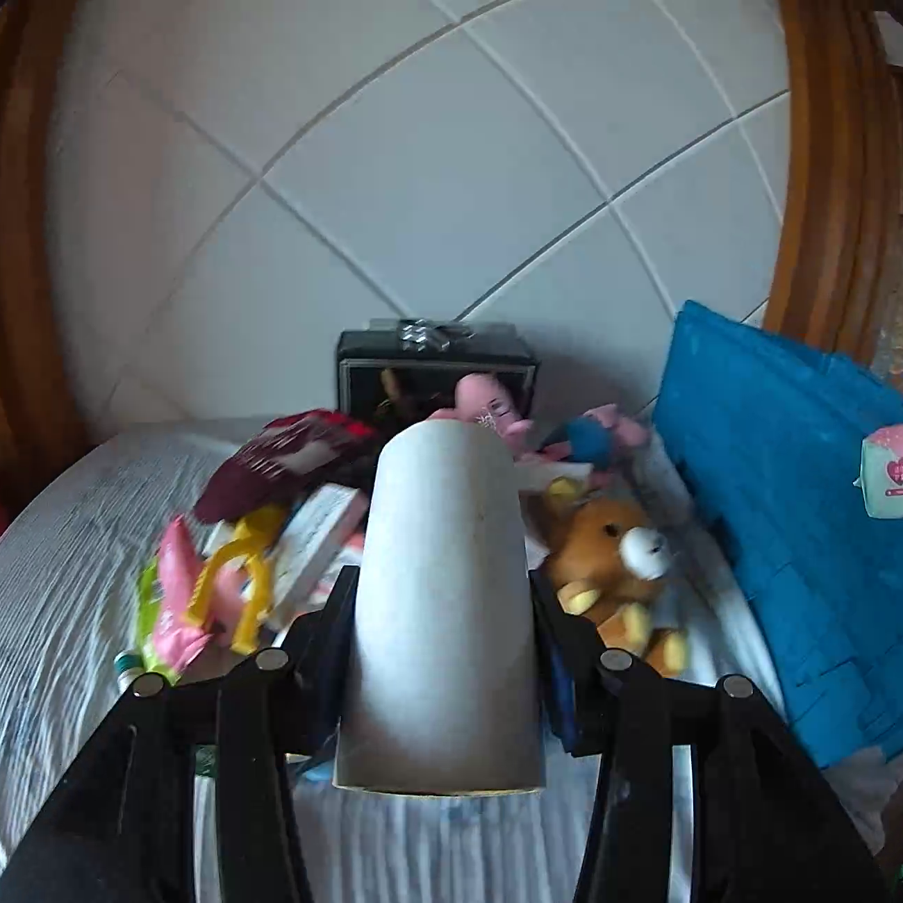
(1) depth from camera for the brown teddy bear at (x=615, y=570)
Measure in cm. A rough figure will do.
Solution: 31 cm
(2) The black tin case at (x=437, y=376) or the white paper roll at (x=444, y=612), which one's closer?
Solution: the white paper roll
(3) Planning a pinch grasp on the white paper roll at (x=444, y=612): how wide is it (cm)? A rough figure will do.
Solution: 4 cm
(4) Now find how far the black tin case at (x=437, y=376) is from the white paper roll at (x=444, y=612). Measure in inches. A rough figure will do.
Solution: 19 in
